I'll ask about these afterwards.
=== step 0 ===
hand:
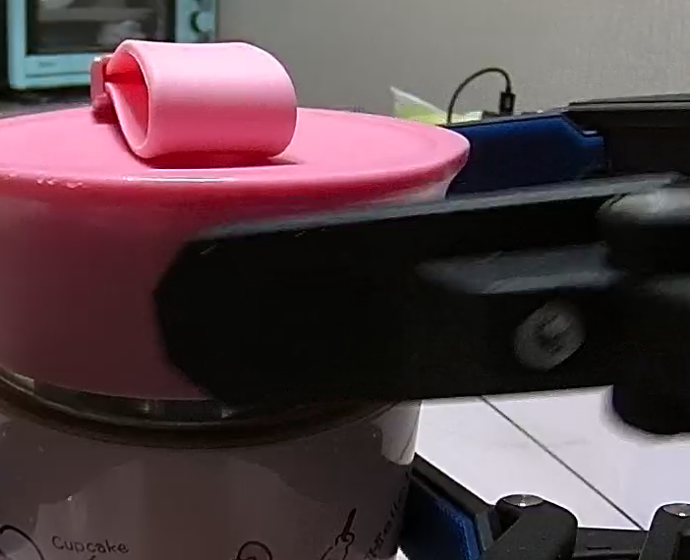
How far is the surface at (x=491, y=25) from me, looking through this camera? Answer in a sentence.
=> That's 105.4 cm.
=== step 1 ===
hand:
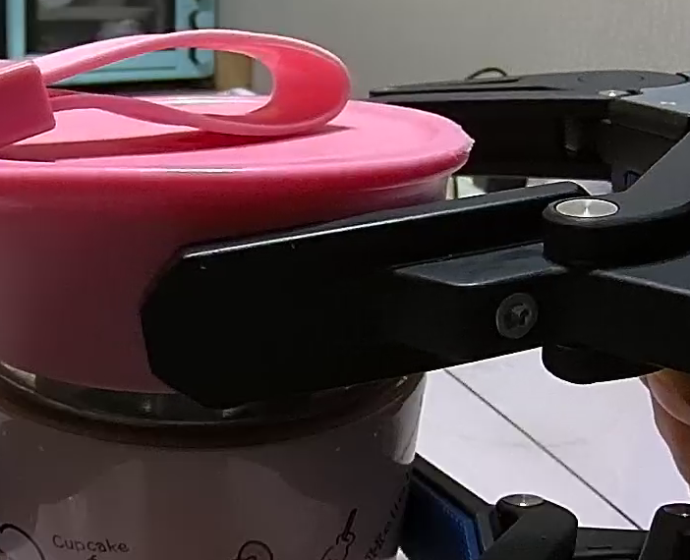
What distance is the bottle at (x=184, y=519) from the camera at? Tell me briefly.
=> Somewhere near 9.0 cm.
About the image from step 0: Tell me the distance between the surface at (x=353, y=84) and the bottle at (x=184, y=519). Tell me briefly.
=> 118.2 cm or so.
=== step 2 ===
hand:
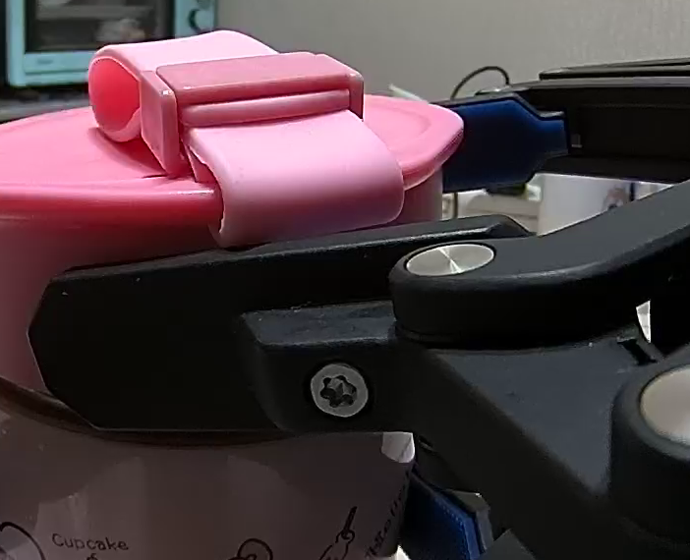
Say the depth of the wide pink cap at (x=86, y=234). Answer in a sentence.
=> The depth is 8.2 cm.
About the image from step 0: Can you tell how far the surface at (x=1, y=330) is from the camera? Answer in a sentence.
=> It's 8.7 cm away.
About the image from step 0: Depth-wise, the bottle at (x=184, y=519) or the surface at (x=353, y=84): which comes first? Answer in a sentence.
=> Pretty sure it's the bottle at (x=184, y=519).
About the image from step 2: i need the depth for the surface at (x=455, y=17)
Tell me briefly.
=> Estimated at 108.3 cm.
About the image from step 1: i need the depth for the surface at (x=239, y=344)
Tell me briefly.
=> 8.2 cm or so.
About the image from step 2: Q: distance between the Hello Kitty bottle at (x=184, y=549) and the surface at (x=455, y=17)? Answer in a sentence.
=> They're about 110.6 cm apart.
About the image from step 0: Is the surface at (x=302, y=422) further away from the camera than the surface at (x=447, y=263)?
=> Yes.
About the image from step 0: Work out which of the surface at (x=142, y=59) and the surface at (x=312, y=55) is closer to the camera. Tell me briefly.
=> Should be the surface at (x=142, y=59).
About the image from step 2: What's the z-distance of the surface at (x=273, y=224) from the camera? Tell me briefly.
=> Approximately 8.1 cm.
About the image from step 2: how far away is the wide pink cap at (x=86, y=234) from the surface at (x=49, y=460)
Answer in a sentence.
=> I get 3.2 cm.
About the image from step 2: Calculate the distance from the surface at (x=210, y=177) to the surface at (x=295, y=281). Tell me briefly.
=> Around 1.8 cm, point to point.
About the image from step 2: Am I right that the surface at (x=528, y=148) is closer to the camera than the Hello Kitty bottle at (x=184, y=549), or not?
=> No.
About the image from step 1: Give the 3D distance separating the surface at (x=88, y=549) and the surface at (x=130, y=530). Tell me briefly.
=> Just about 0.8 cm.
